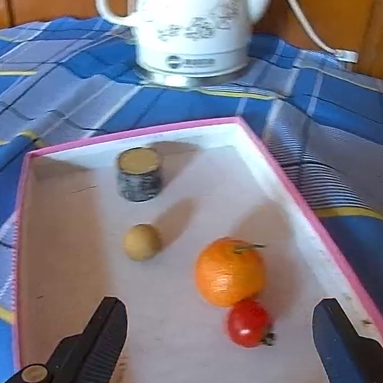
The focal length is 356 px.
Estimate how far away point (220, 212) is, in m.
0.264
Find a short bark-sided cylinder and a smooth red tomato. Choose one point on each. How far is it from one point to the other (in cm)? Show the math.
Short bark-sided cylinder: at (139, 174), depth ≈ 25.2 cm
Smooth red tomato: at (250, 323), depth ≈ 17.7 cm
Difference in the image plane ≈ 11.2 cm
Depth difference = 25.2 − 17.7 = 7.5 cm
Straight-line distance = √(difference in the image plane² + depth difference²) = √(11.2² + 7.5²) = 13.5 cm
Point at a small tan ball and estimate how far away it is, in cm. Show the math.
Location: (142, 241)
Edge pixels: (122, 246), (161, 238)
Apparent size = √((161 − 122)² + (246 − 238)²) = 40 px
Physical size ≈ 2.5 cm
Distance = focal length × physical size / apparent size = 356 × 2.5 / 40 = 22.2 cm
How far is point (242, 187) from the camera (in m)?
0.285
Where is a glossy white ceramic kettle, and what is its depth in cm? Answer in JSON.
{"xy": [189, 20], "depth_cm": 36.1}
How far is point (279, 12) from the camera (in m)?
0.513
